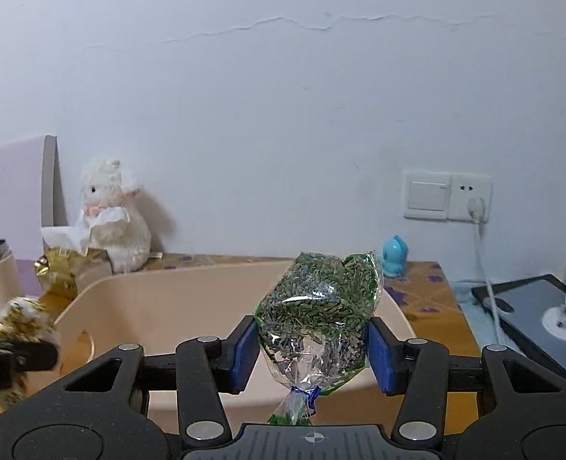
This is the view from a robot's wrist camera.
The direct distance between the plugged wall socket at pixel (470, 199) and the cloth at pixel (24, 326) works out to 27 in.
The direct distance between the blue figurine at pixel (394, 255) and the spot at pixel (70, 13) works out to 35 in.
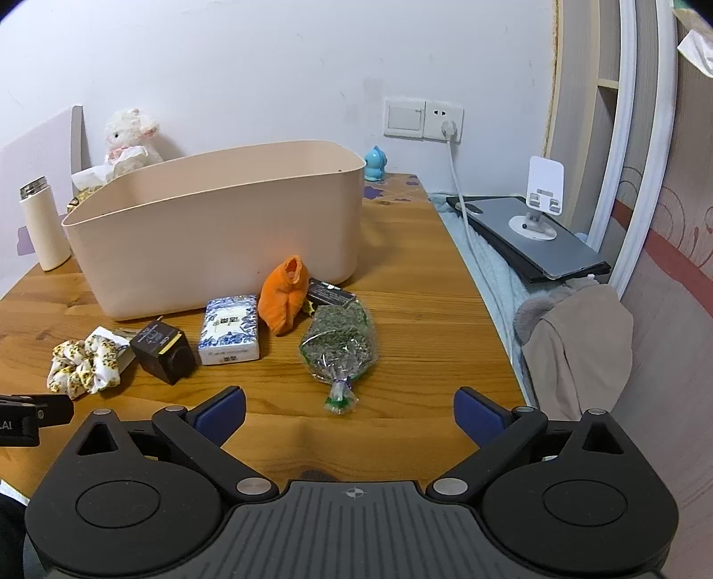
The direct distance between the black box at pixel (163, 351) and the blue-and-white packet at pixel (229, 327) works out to 2 in.
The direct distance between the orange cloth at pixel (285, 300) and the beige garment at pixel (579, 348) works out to 16 in.
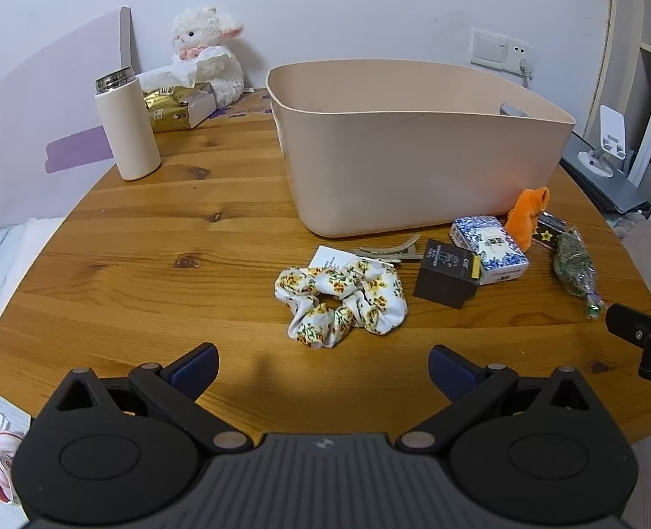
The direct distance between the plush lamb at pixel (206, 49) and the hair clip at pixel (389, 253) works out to 21 in.
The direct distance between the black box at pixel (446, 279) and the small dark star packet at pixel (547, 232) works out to 6 in.
